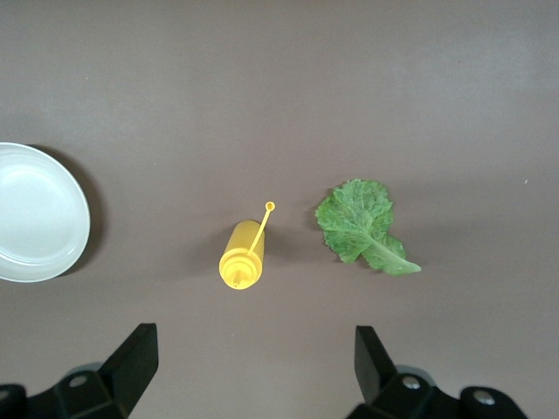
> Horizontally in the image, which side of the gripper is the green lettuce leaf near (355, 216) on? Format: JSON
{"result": "right"}
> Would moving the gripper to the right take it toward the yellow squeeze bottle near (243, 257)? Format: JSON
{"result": false}
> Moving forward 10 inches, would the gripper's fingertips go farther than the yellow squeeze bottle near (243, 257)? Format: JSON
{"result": true}
